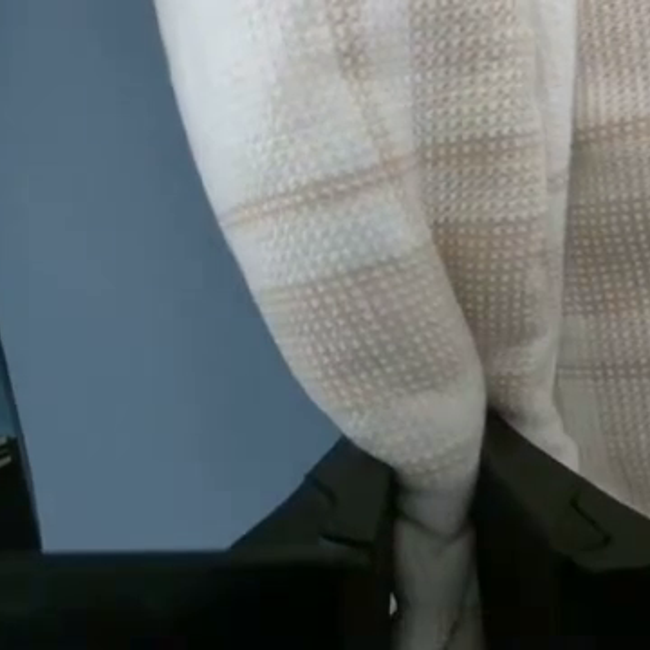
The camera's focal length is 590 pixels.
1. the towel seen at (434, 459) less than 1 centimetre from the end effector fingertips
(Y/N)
N
